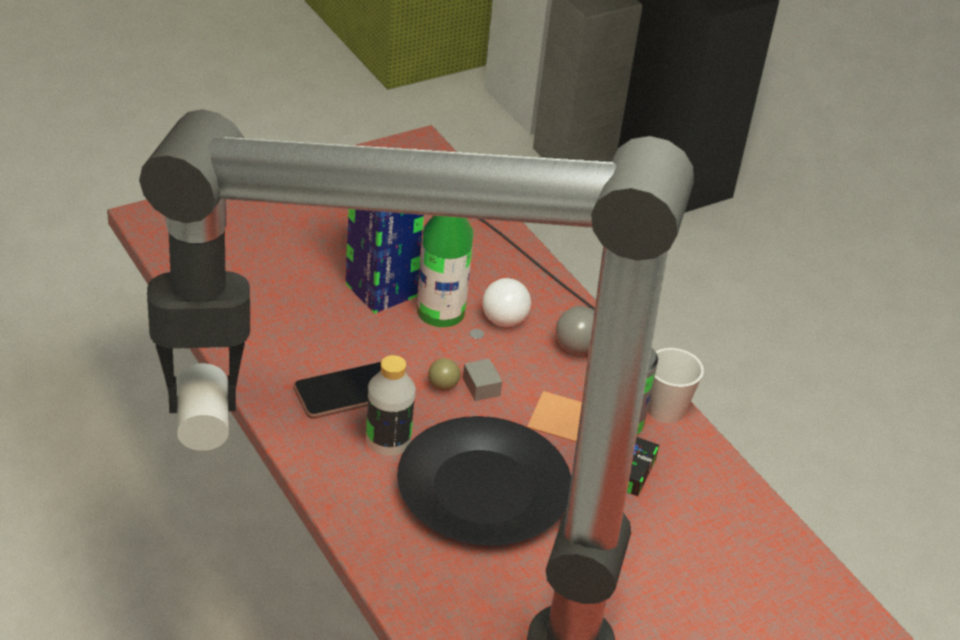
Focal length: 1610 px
[request] Tell me the distance between the camera and the plate at pixel [484, 480].
[1] 200 cm [2] 127 cm [3] 81 cm [4] 52 cm
[reply] 1
[request] what is distance of the bottle at pixel [390, 408] to the camera
[1] 197 cm [2] 116 cm [3] 68 cm [4] 40 cm
[reply] 1
[request] How distant is the bottle at pixel [390, 408] from the box at pixel [383, 257]?
[1] 28 cm [2] 6 cm [3] 10 cm [4] 16 cm
[reply] 1
[request] Depth estimate for the phone at pixel [336, 390], please.
[1] 367 cm [2] 209 cm [3] 643 cm
[reply] 2
[request] Length of the straight line joining the phone at pixel [336, 390] and the plate at pixel [484, 480]?
[1] 24 cm [2] 52 cm [3] 11 cm
[reply] 1
[request] So how far away from us is pixel [435, 525] in this picture?
[1] 135 cm [2] 192 cm
[reply] 2
[request] Depth to the box at pixel [383, 257], please.
[1] 216 cm [2] 99 cm
[reply] 1
